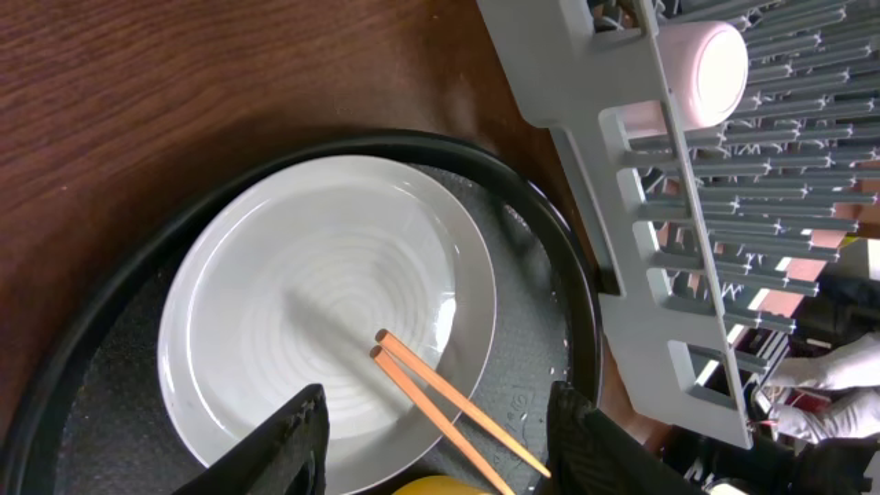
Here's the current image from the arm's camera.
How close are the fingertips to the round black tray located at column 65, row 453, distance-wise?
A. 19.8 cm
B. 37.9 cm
A
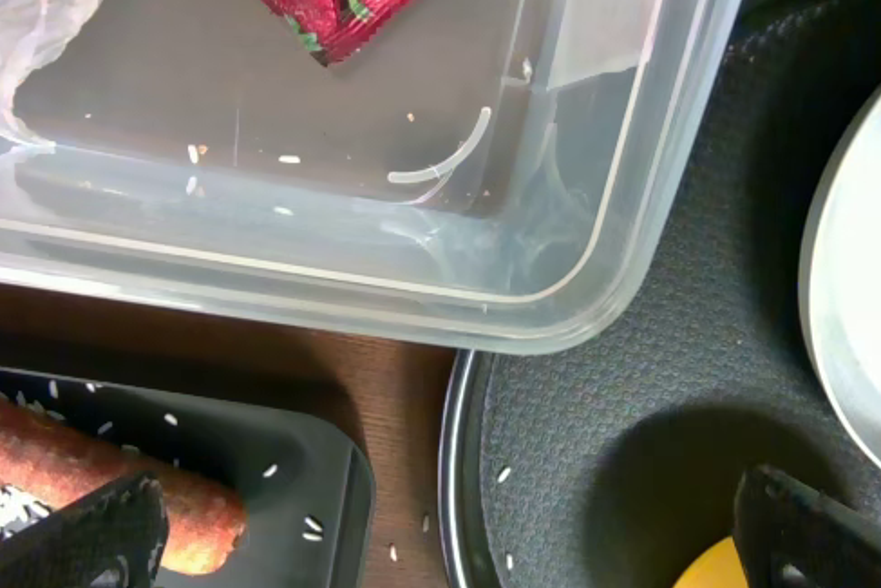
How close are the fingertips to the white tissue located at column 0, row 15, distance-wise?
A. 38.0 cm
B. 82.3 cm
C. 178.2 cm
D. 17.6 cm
D
